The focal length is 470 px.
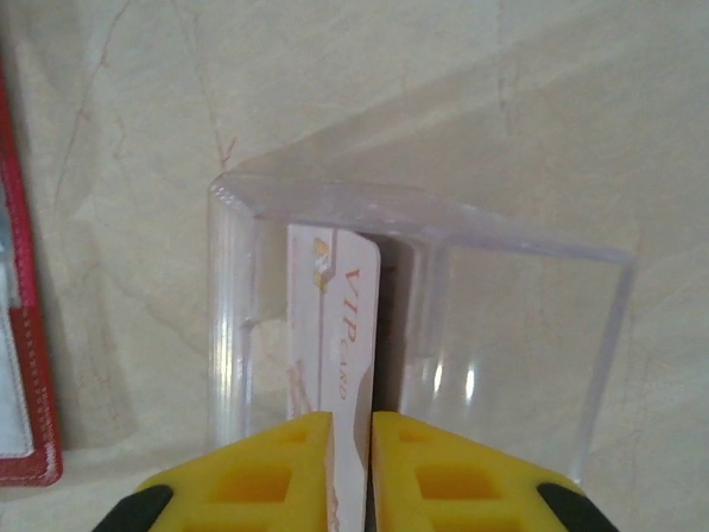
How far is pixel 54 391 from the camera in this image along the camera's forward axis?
14.4 cm

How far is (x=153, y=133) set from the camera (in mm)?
126

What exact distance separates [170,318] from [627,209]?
14.3 centimetres

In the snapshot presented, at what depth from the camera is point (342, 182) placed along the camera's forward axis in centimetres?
13.3

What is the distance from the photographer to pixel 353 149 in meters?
0.131

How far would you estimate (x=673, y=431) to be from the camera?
0.167 meters

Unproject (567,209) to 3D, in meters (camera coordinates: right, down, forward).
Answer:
(0.064, -0.017, 0.141)

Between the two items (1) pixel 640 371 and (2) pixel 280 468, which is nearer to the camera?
(2) pixel 280 468

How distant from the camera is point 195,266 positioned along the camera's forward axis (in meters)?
0.137

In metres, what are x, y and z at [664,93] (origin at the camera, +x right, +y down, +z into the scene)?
(0.089, -0.050, 0.134)

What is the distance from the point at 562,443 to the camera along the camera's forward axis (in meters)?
0.165

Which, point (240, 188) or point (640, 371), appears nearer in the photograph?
point (240, 188)

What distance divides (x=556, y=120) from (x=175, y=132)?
10.7 cm

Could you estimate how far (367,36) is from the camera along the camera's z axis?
0.124 metres

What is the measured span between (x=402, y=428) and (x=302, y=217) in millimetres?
70

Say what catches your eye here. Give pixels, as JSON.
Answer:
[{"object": "clear plastic box", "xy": [447, 229]}]
